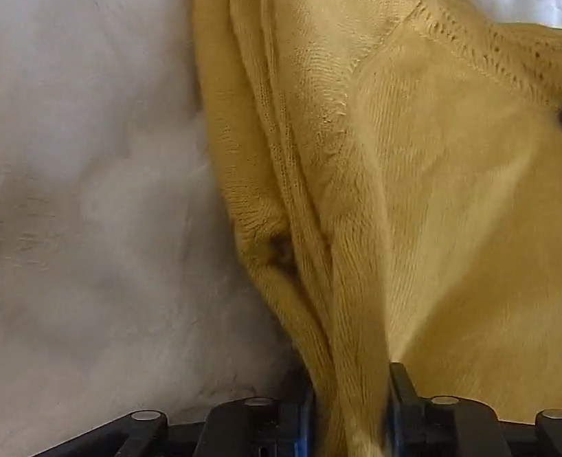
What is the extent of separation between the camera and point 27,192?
0.427ft

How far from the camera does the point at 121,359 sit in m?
0.121

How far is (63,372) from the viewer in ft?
0.374

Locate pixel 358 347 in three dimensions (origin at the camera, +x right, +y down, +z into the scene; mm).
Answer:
(18, 28, 117)

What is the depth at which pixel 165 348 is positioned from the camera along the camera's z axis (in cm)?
12.7

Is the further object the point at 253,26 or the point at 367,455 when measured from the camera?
the point at 253,26

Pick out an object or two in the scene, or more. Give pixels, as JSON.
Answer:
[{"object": "yellow knit garment", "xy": [461, 161]}]

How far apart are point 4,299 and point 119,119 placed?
0.063 meters

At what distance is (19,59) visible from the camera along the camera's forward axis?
144 mm

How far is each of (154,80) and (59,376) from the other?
0.314 ft

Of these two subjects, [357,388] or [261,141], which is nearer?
[357,388]

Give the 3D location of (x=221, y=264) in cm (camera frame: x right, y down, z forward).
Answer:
(-1.7, 1.0, 14.3)

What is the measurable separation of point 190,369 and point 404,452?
59 mm

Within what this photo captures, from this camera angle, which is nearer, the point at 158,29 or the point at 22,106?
the point at 22,106

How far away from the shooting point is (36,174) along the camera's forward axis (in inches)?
5.24

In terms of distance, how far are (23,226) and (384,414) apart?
0.104m

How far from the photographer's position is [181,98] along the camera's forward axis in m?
0.161

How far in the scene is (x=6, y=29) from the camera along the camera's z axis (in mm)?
147
